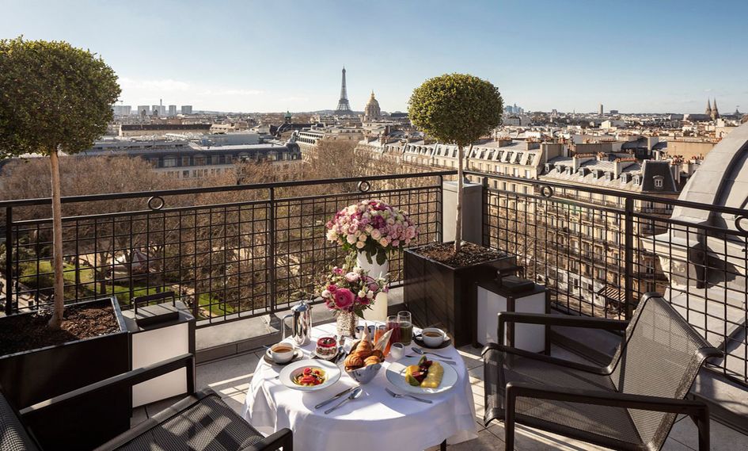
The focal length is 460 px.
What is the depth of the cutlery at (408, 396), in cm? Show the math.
Edge pixels: (385, 390), (432, 403)
Real span ~ 18.6 cm
Span in pixels = sqrt((432 - 385)**2 + (403 - 390)**2) = 49 px
Distance = focal length * real span / span in pixels = 460 * 18.6 / 49 = 174.6 cm
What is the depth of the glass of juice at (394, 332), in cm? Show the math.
Edge pixels: (389, 315), (387, 353)
Real span ~ 16.8 cm
Span in pixels = sqrt((389 - 387)**2 + (353 - 315)**2) = 38 px
Distance = focal length * real span / span in pixels = 460 * 16.8 / 38 = 203.4 cm
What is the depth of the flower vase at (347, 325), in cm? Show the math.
Edge pixels: (347, 311), (347, 336)
Real span ~ 11.8 cm
Span in pixels = 336 - 311 = 25 px
Distance = focal length * real span / span in pixels = 460 * 11.8 / 25 = 217.1 cm
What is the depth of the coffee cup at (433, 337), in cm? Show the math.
Edge pixels: (421, 337), (446, 337)
Real span ~ 11.9 cm
Span in pixels = 446 - 421 = 25 px
Distance = focal length * real span / span in pixels = 460 * 11.9 / 25 = 219.0 cm
